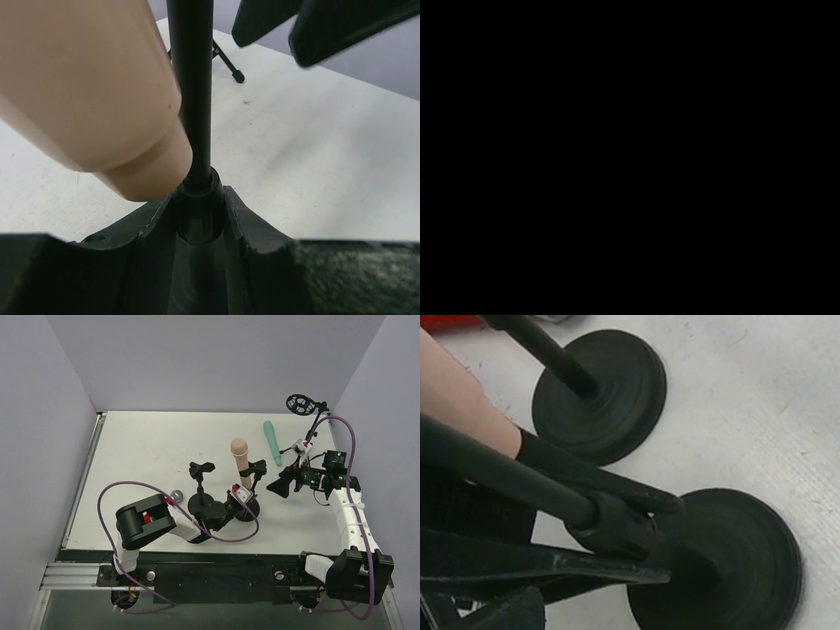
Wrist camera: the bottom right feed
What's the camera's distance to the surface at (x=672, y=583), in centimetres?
Its depth is about 33.1 centimetres.
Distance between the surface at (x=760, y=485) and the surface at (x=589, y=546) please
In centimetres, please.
That's roughly 16.6 centimetres.
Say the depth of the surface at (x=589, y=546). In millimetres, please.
I'd estimate 216 millimetres.
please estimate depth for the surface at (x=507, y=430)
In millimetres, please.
Roughly 196 millimetres.
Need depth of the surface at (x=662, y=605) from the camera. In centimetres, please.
About 33.3 centimetres.
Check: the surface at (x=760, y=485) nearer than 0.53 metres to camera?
yes
